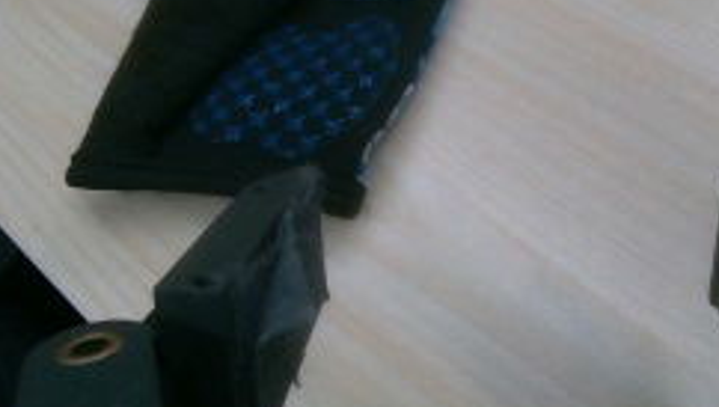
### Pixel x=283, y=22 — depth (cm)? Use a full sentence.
Measured from the camera, pixel x=283, y=22 is 17.0 cm away.

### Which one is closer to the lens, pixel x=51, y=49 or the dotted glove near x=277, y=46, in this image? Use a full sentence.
Of the two, pixel x=51, y=49 and the dotted glove near x=277, y=46, the one nearest the camera is the dotted glove near x=277, y=46.

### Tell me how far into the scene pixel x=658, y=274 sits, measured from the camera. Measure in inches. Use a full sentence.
In this image, the depth of pixel x=658, y=274 is roughly 5.1 in.

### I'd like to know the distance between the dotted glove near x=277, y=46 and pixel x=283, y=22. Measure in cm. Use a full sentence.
The segment joining the dotted glove near x=277, y=46 and pixel x=283, y=22 has a length of 0.8 cm.

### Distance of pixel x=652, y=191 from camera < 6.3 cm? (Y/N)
N

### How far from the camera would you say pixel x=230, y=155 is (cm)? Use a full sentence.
In this image, the depth of pixel x=230, y=155 is roughly 15.4 cm.

